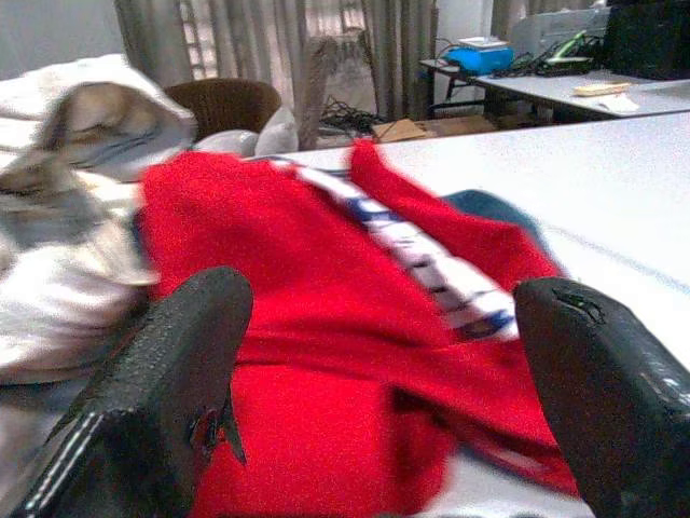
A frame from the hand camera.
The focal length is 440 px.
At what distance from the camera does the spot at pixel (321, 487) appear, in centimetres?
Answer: 14.0
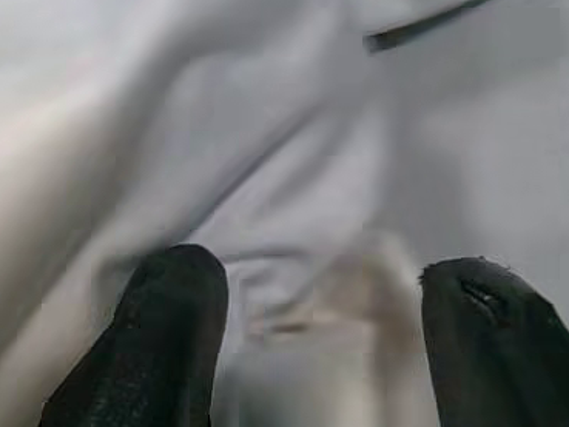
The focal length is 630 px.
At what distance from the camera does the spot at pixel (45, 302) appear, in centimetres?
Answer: 8.2
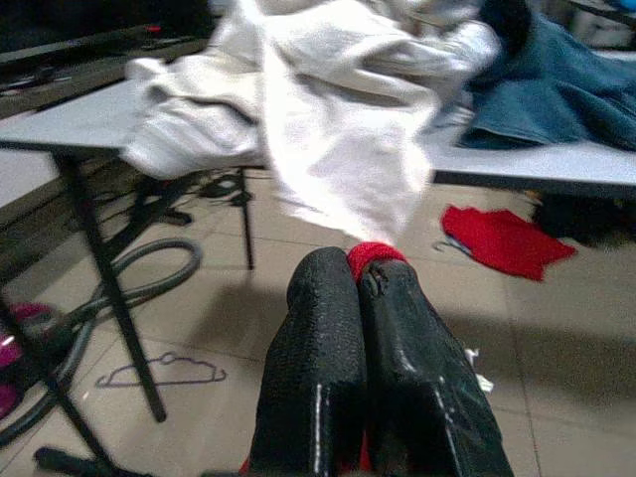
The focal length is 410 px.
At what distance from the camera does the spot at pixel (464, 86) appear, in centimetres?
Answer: 47.8
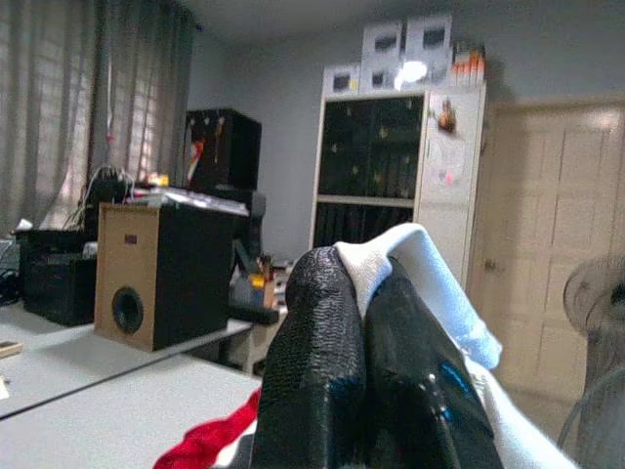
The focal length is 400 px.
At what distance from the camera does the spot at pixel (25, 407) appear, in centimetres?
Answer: 67.3
